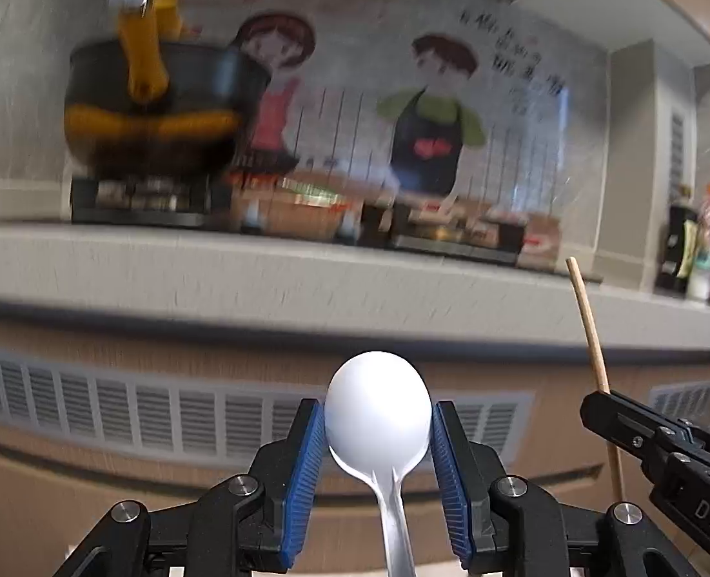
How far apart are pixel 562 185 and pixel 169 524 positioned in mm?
1068

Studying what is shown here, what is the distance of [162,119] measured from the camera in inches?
15.08

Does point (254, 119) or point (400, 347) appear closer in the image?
point (400, 347)

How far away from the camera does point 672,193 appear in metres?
0.751

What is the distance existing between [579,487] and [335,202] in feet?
2.262

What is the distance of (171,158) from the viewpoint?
0.421 metres

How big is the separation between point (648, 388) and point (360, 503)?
0.358m

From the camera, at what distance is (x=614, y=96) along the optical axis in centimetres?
85.7

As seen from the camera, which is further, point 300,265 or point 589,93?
point 589,93

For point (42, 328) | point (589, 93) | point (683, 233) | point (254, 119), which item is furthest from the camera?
point (589, 93)

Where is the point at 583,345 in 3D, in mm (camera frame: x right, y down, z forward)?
(200, 49, 304)

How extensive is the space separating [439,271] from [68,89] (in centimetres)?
50.4

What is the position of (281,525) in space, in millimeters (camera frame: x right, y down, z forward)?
(-14, 44, 64)

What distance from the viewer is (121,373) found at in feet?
0.873

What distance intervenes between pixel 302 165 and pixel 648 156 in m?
0.846

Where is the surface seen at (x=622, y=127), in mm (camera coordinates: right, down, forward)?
(722, -450, 837)

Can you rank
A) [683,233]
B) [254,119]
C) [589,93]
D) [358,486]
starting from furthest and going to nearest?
1. [589,93]
2. [683,233]
3. [254,119]
4. [358,486]

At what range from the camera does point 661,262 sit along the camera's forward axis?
0.762 m

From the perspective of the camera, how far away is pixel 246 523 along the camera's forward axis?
0.211 feet

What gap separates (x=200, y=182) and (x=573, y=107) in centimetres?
94.4

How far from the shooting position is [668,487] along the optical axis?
0.083 m

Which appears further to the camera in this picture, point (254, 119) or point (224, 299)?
point (254, 119)

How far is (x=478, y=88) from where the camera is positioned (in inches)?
32.37
